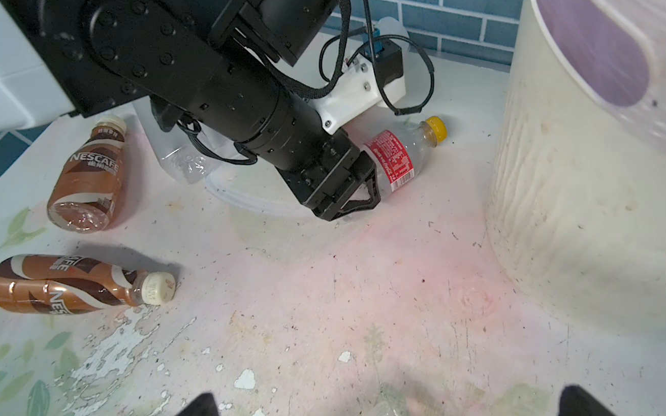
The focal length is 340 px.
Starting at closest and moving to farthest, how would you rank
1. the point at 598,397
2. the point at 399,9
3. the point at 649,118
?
the point at 649,118
the point at 598,397
the point at 399,9

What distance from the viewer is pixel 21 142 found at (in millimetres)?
622

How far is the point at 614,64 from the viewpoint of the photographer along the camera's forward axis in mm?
113

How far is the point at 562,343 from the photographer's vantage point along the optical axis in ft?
0.99

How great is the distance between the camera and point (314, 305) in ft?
1.24

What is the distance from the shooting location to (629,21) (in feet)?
0.33

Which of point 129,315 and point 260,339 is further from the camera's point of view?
point 129,315

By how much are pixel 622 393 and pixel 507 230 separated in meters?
0.17

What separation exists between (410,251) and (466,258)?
6.1 centimetres

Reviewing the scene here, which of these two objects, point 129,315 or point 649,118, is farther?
point 129,315

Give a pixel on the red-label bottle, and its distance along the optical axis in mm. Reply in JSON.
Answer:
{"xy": [395, 158], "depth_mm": 383}

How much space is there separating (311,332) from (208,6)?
0.929ft

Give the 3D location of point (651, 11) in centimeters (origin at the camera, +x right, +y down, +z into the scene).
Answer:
(9.9, -5.7, 9.3)

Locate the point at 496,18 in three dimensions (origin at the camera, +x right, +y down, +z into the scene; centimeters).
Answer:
(22.5, -24.3, 44.3)

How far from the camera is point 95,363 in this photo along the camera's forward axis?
1.335ft

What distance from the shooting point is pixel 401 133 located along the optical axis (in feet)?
1.31

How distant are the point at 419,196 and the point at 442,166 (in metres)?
0.05

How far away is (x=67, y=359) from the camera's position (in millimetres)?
417
